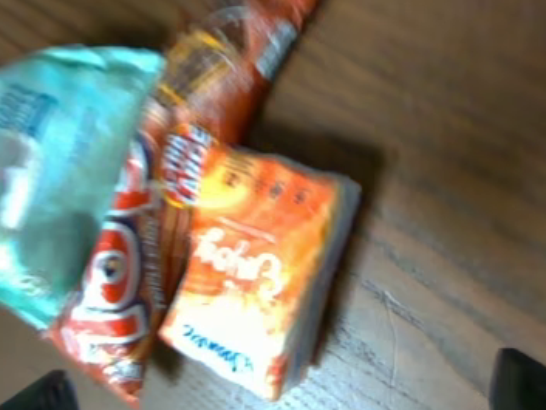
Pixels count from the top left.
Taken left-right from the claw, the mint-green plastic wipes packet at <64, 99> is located 8 centimeters to the left.
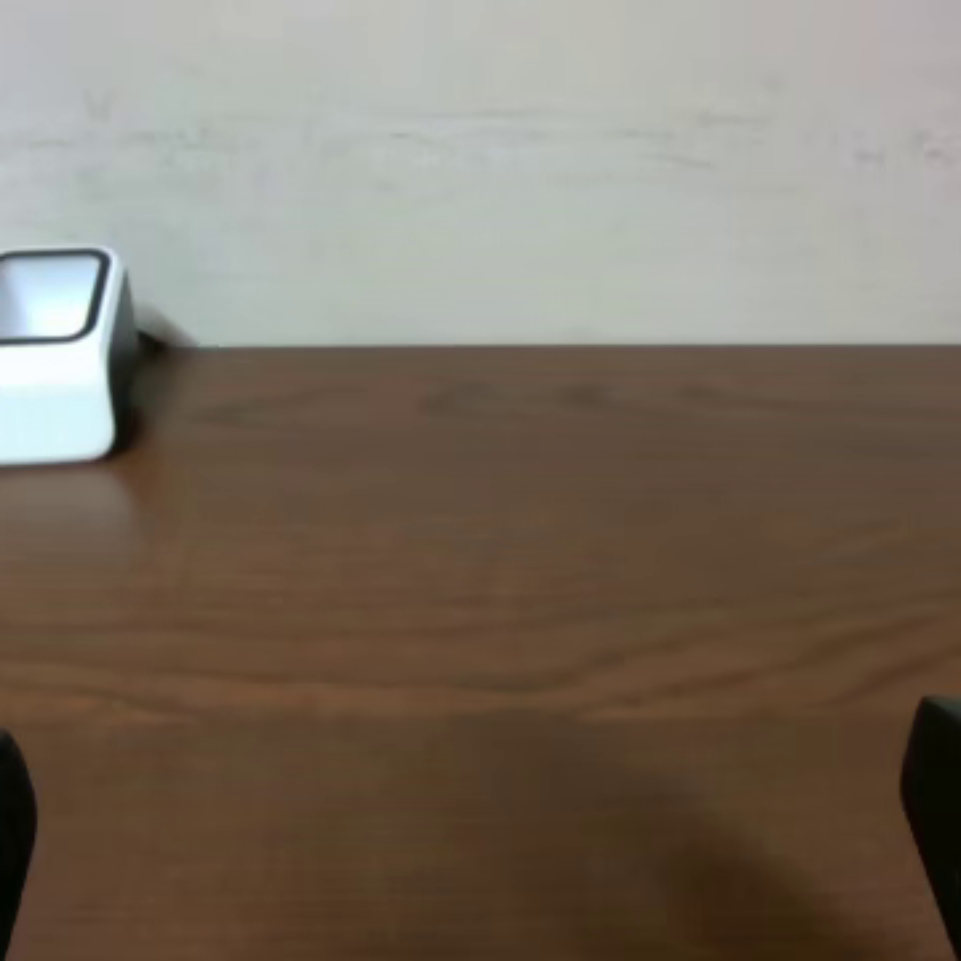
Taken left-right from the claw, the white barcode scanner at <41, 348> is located 22 centimeters to the left.
